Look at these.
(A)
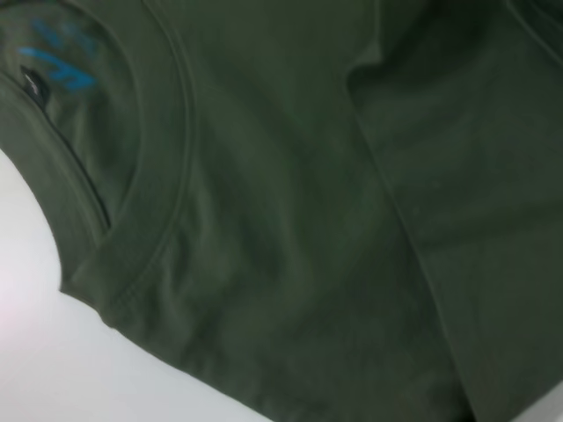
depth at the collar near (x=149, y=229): 9 inches
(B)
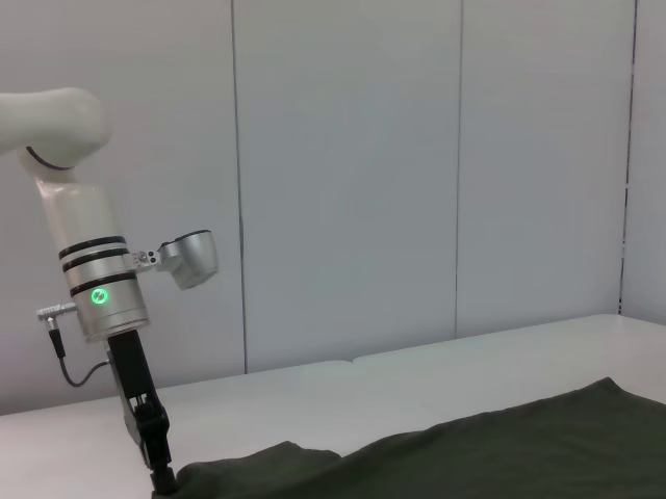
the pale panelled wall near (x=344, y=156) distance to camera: 38 inches
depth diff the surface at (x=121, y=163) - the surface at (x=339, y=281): -7 inches
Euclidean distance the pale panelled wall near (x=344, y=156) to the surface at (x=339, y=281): 8 inches
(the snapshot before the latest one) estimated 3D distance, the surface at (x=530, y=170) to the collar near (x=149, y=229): 6 inches
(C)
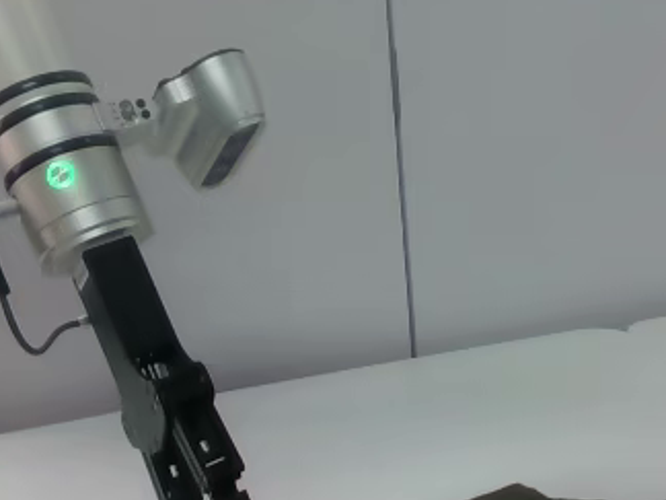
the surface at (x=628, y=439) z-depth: 30 inches
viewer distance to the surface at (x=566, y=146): 38 inches
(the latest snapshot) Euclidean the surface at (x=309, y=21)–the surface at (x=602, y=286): 13 inches
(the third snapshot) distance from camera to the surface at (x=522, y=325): 39 inches
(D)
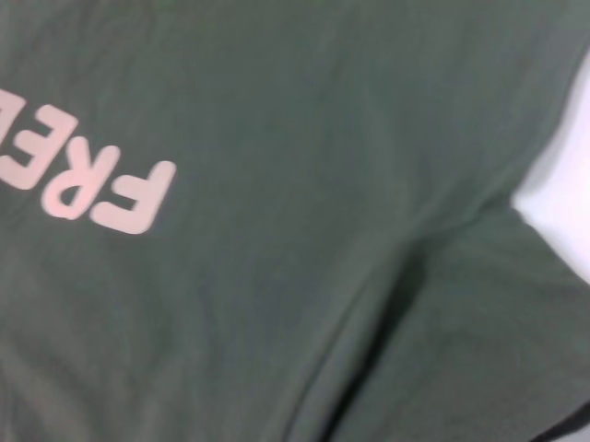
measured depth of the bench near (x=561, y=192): 11 inches
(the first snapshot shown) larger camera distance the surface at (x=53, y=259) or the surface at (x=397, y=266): the surface at (x=53, y=259)
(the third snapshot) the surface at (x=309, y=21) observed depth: 34 inches
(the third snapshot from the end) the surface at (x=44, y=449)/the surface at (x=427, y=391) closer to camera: the surface at (x=44, y=449)
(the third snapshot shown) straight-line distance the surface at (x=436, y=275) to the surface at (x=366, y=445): 8 inches
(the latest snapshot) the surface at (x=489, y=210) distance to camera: 11 inches
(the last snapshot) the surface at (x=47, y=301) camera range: 12 inches
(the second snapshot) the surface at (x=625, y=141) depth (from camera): 48 inches
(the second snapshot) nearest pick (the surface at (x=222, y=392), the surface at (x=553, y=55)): the surface at (x=222, y=392)
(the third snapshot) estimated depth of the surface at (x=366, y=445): 31 inches
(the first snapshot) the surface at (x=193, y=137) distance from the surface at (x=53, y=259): 3 inches
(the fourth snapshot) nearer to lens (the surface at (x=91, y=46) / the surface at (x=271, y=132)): the surface at (x=271, y=132)
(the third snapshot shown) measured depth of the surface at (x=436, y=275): 38 inches
